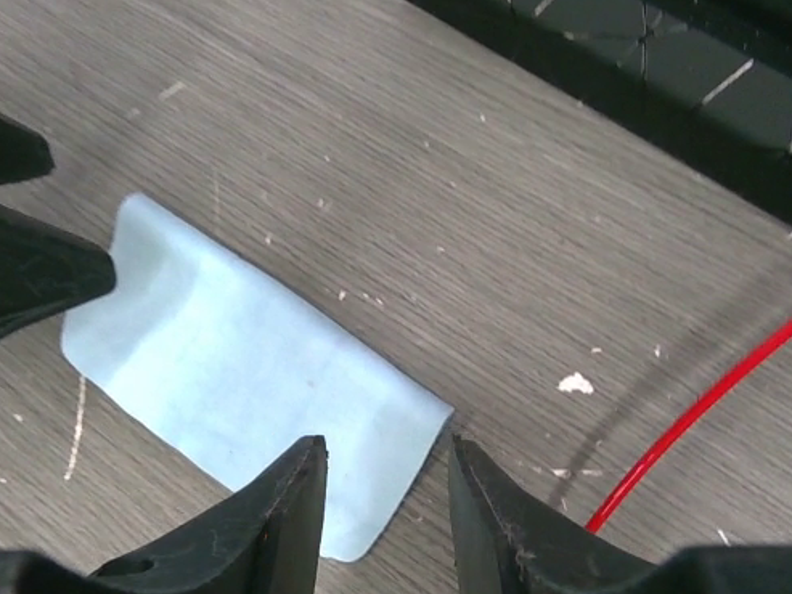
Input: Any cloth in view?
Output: Yes.
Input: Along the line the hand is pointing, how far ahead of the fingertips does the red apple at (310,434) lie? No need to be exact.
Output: I can't see the red apple here.
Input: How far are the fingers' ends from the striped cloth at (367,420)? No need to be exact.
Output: No striped cloth in view, so I can't say.
